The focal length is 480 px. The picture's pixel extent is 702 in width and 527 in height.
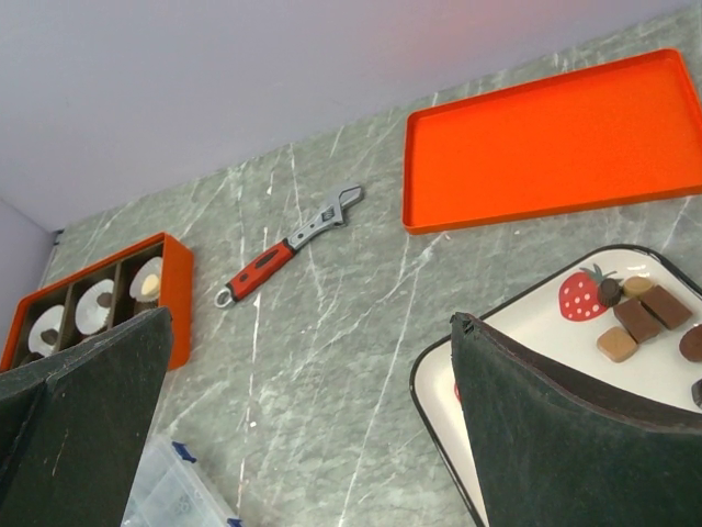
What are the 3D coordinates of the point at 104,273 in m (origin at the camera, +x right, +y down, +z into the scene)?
(-0.398, 0.017, 0.746)

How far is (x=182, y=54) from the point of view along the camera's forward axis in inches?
25.36

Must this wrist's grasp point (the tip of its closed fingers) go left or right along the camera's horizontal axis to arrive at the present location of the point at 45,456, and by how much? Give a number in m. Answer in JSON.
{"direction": "left", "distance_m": 0.040}

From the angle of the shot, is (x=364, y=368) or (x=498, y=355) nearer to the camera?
(x=498, y=355)

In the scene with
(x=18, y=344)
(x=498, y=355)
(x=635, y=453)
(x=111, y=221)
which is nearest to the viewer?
(x=635, y=453)

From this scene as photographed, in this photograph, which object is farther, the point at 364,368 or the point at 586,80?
the point at 586,80

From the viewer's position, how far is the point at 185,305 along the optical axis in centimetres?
67.2

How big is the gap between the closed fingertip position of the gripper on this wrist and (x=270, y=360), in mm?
453

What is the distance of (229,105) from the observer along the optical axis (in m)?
0.717

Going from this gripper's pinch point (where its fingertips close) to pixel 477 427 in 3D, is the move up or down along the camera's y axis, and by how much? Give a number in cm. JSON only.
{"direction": "down", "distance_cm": 2.4}

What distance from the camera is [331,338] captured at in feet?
1.843

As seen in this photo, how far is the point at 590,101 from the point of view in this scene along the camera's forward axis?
585 millimetres

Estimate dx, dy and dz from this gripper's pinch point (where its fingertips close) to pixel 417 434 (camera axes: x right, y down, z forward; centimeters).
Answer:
(7.8, 14.9, 32.1)

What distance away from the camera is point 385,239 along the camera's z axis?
1.980ft

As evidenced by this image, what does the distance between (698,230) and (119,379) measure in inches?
20.66

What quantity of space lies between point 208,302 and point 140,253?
0.492ft

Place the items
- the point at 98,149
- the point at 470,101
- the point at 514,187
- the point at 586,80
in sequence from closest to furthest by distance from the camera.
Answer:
the point at 514,187 → the point at 586,80 → the point at 470,101 → the point at 98,149

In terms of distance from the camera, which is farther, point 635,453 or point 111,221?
point 111,221

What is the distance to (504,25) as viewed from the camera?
620 mm

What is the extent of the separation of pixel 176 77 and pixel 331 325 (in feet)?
1.399

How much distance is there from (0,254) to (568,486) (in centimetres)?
106.8

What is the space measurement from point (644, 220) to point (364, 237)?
12.01 inches

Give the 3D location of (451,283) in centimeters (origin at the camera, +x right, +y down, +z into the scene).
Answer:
(11.1, 2.3, 53.6)

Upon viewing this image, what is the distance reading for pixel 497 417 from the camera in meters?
0.109

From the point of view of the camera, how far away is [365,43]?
25.00 inches

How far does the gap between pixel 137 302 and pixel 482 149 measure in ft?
1.745

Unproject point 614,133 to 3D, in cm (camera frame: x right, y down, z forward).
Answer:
(29.7, -14.7, 55.0)
